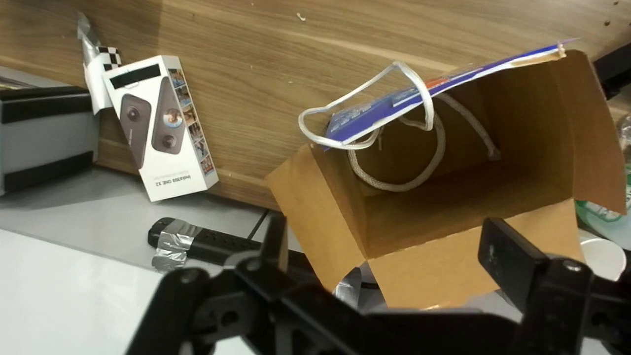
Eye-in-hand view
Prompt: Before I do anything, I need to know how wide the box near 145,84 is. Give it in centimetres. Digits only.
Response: 12.0

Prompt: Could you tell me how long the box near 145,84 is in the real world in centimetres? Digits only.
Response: 22.4

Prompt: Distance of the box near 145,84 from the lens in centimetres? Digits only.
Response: 58.0

